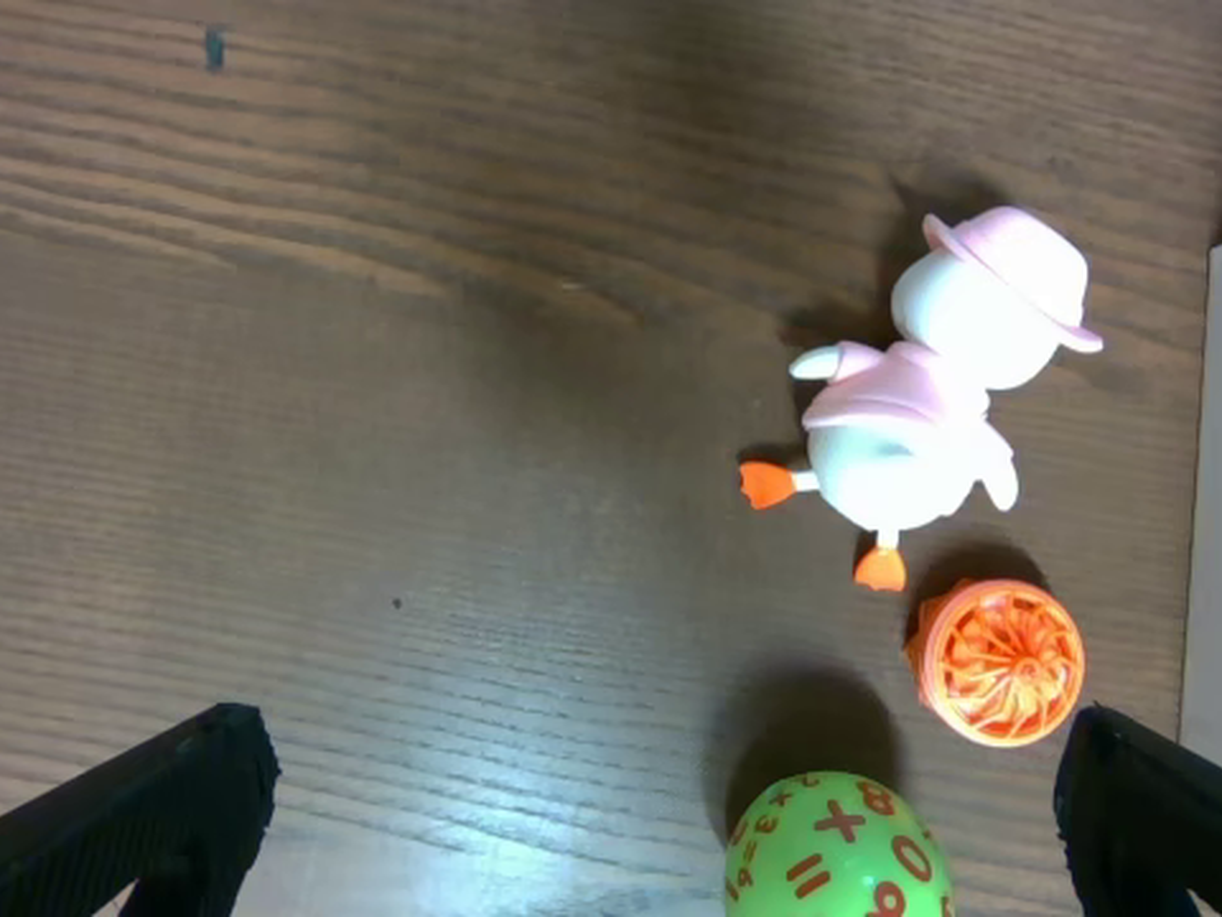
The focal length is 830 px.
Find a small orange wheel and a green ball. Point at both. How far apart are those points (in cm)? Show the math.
Small orange wheel: pixel (991, 650), depth ≈ 25.7 cm
Green ball: pixel (833, 849), depth ≈ 22.0 cm
Offset across the image ≈ 7.3 cm
Depth offset = 25.7 − 22.0 = 3.7 cm
Total distance = √(offset across the image² + depth offset²) = √(7.3² + 3.7²) = 8.2 cm
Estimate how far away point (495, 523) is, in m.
0.275
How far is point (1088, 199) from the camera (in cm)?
29.4
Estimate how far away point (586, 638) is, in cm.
27.5
